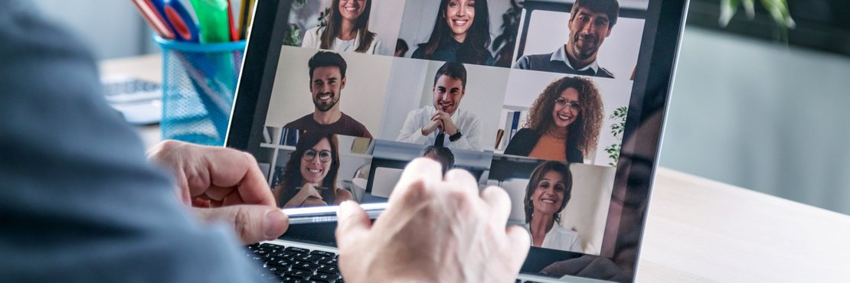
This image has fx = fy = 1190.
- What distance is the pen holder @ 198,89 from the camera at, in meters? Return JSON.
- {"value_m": 1.182}
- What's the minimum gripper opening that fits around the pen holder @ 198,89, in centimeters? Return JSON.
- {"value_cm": 9.8}
